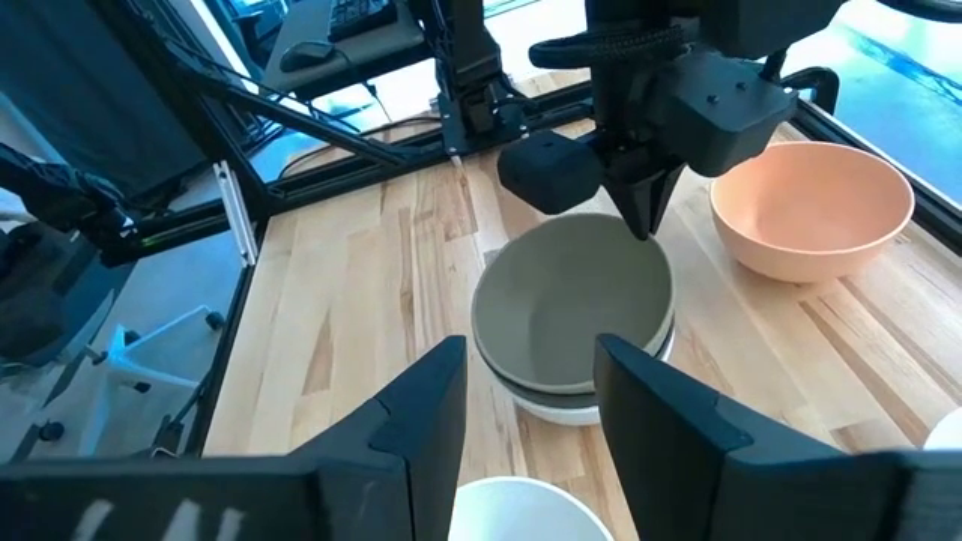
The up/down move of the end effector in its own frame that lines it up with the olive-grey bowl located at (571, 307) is 10.1 centimeters down.
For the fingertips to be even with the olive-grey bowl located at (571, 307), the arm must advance 24.5 centimeters.
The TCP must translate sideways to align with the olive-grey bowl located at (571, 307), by 5.2 centimeters to the right.
